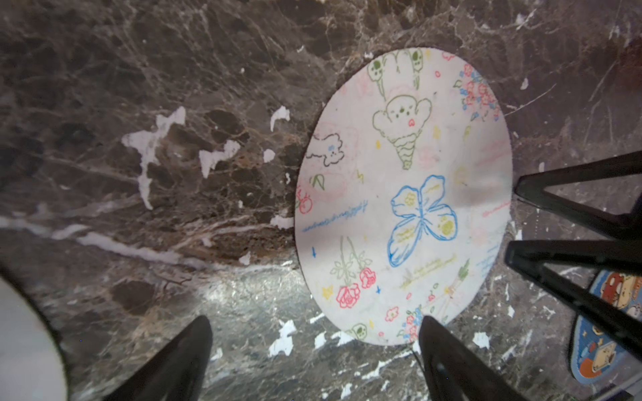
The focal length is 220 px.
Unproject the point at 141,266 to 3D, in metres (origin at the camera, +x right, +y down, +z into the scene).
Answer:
(-0.079, 0.029, 0.103)

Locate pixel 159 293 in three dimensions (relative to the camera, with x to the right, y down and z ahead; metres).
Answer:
(-0.074, 0.042, 0.107)

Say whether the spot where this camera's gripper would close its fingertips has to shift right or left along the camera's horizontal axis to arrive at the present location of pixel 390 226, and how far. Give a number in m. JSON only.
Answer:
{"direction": "right", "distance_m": 0.048}

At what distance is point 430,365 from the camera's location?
8.6cm

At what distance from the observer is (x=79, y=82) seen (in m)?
0.085

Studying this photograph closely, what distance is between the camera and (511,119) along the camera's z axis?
163 mm

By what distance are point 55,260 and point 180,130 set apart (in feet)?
0.233

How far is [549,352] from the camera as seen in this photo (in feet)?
0.798

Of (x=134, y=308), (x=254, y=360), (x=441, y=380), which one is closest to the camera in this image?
(x=441, y=380)

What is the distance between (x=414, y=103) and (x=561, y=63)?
0.139 metres

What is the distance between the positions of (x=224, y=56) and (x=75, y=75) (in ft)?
0.180

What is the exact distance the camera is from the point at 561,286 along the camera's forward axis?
110mm

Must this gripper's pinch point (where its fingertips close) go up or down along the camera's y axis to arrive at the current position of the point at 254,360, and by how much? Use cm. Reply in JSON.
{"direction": "down", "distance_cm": 3.7}

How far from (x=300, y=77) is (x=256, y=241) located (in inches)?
3.19

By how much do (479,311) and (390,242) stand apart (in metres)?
0.119

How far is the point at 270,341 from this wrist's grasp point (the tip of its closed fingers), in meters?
0.052

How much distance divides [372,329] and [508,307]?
0.471 feet

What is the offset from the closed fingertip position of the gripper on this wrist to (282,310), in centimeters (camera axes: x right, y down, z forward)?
(-1.9, 0.9, 3.5)

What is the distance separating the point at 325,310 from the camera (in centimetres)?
14.0

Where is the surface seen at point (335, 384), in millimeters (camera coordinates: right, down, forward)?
(14, 118, 153)

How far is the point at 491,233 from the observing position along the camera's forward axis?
178 millimetres

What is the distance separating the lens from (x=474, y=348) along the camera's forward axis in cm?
19.8

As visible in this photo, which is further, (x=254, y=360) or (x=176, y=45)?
(x=254, y=360)

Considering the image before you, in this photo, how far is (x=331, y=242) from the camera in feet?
0.435

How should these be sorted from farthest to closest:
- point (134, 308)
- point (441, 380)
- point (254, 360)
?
1. point (254, 360)
2. point (134, 308)
3. point (441, 380)

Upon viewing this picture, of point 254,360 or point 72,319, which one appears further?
point 254,360

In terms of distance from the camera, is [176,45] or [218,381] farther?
[218,381]
